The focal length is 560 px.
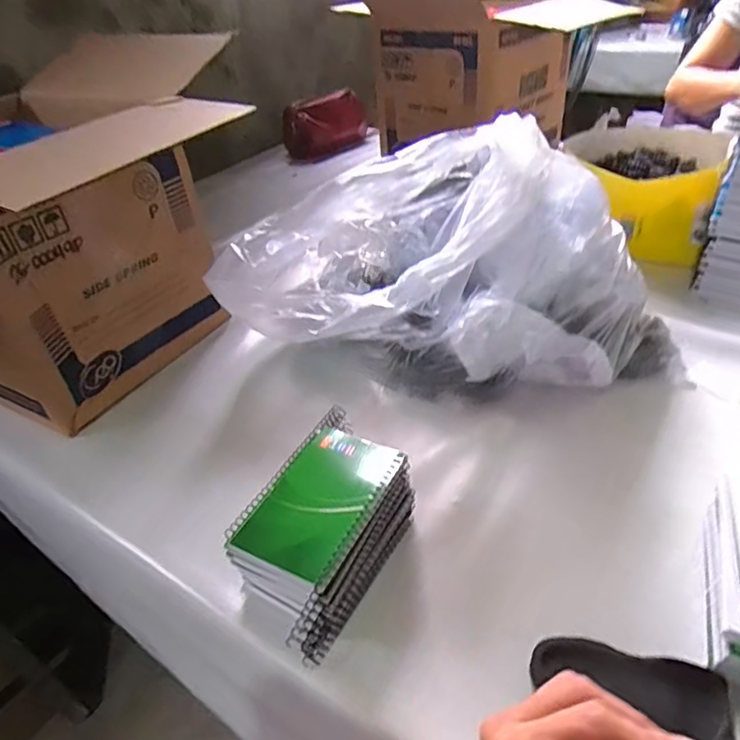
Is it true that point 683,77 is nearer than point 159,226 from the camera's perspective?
No

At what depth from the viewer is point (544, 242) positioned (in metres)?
0.60

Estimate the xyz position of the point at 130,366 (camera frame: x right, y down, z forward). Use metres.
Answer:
(-0.289, -0.004, 0.670)

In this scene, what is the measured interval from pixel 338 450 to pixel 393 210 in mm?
338

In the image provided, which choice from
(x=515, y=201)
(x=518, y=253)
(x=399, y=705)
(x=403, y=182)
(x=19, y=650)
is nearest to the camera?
(x=399, y=705)

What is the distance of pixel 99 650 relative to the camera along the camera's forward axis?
125.0cm

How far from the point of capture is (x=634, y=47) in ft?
6.91

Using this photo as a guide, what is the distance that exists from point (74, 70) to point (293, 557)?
797 mm

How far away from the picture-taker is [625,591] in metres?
0.43

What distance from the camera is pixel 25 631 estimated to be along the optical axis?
1.13 meters

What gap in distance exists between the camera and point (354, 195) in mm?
644

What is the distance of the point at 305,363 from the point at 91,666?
3.292ft

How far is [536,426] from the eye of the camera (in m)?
0.57

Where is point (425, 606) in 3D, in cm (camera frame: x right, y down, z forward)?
(4.3, 18.2, 42.8)

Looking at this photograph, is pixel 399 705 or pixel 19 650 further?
pixel 19 650

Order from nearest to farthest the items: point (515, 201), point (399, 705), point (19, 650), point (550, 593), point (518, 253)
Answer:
point (399, 705)
point (550, 593)
point (515, 201)
point (518, 253)
point (19, 650)

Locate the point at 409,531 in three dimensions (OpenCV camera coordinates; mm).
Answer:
(35, 140, 484)

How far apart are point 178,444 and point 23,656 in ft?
2.78

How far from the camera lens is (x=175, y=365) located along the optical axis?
707 millimetres

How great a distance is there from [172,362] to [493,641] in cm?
50.3

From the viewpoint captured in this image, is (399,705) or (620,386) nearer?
(399,705)

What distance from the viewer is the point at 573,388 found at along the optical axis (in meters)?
0.61

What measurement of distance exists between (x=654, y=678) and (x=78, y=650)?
1258 mm
